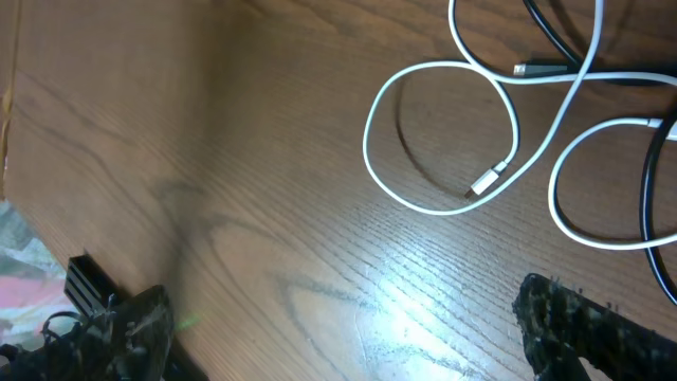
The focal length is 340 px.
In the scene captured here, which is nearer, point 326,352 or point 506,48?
point 506,48

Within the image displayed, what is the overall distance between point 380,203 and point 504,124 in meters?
0.098

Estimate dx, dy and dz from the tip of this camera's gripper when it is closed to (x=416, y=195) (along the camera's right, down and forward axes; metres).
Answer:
(0.057, -0.030, 0.147)

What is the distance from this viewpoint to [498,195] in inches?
8.42

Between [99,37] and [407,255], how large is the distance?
1.642ft

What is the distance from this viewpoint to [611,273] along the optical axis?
186 mm

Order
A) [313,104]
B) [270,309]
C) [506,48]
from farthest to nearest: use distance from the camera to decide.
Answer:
[270,309] > [313,104] > [506,48]

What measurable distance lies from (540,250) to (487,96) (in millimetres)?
99

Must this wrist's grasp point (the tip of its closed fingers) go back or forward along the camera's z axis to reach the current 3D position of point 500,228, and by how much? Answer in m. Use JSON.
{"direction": "forward", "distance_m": 0.119}

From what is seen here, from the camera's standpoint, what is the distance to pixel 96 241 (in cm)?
49.5

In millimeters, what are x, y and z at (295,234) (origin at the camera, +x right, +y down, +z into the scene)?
(-35, 40, 300)

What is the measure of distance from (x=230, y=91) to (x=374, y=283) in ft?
0.740

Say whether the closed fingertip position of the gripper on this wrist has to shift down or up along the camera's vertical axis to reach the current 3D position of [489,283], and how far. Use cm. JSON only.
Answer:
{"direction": "down", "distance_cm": 2.6}

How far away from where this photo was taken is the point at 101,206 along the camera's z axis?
1.584 feet

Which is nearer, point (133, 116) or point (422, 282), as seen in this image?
point (422, 282)

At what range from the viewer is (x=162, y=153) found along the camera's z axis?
0.399 m

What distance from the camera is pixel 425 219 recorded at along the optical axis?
0.239m

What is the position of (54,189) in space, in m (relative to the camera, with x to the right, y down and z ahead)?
(-0.467, 0.002, 0.565)

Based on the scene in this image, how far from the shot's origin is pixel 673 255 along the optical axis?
17.3cm

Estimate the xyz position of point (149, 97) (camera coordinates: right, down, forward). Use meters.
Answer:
(-0.222, -0.109, 0.408)

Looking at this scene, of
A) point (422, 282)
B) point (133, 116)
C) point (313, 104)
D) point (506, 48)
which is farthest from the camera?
point (133, 116)

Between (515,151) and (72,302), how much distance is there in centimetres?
60.4

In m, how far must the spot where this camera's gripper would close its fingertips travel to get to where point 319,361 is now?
0.228

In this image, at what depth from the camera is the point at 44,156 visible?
0.579 metres

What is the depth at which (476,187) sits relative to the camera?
0.219 m

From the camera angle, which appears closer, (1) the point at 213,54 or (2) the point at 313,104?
(2) the point at 313,104

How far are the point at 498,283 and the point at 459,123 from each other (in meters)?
0.105
